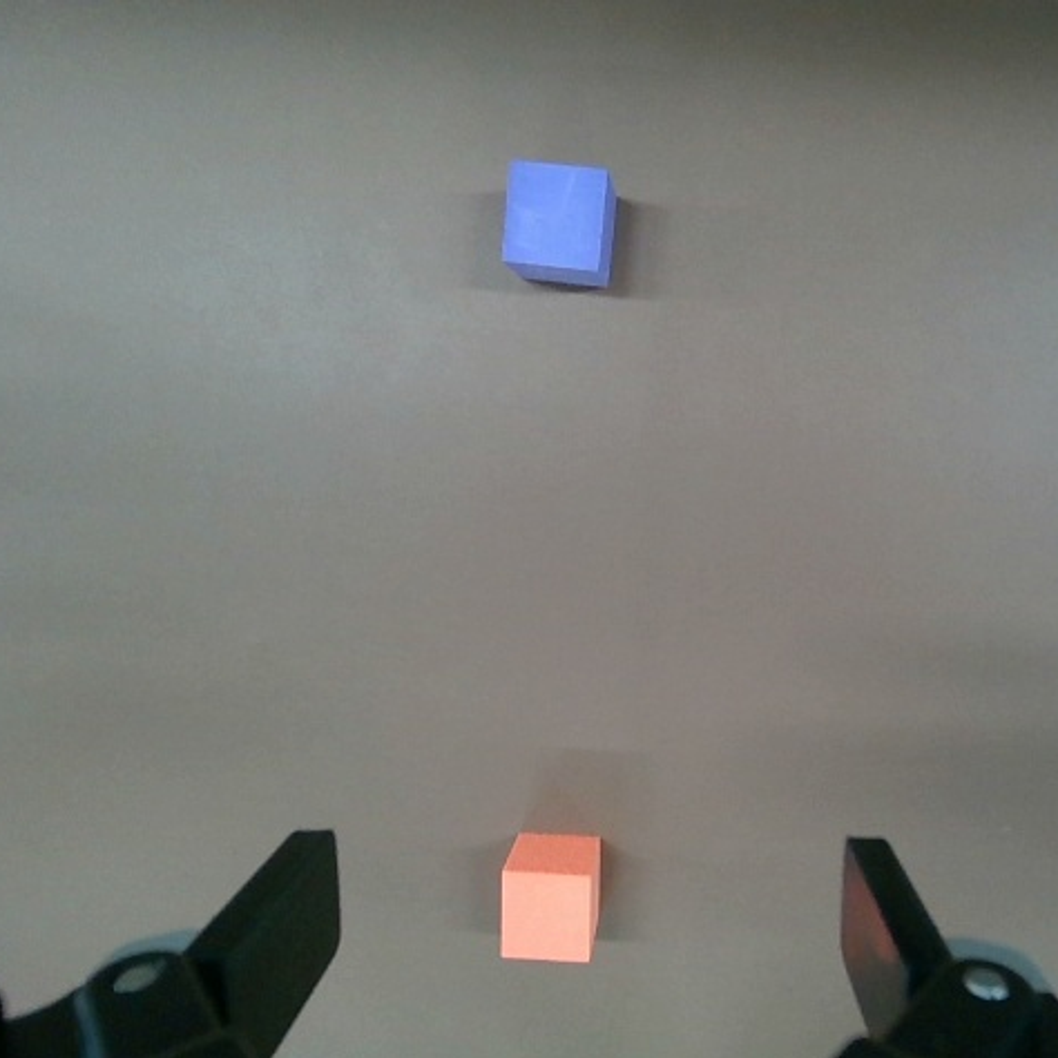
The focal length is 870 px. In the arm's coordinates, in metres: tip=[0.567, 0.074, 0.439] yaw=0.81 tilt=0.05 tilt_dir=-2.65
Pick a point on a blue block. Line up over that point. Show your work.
Blue block: at (556, 239)
Going straight down, the gripper lands at: (663, 561)
Offset right in the picture ~ -0.061 m
Offset up in the picture ~ 0.204 m
Picture right, in the arm's axes = (cos(yaw), sin(yaw)) = (cos(0.81), sin(0.81)) = (0.689, 0.724)
Picture up, in the arm's axes = (-sin(yaw), cos(yaw)) = (-0.724, 0.689)
Move = offset right * picture right + offset up * picture up = -0.061 * (0.689, 0.724) + 0.204 * (-0.724, 0.689) = (-0.190, 0.096) m
New position = tip + move = (0.567, 0.074) + (-0.190, 0.096) = (0.377, 0.170) m
Length of the move = sqrt((-0.190)**2 + 0.096**2) = 0.213 m
Lined up before moving (within 0.02 m)? 0.213 >= 0.02, so no
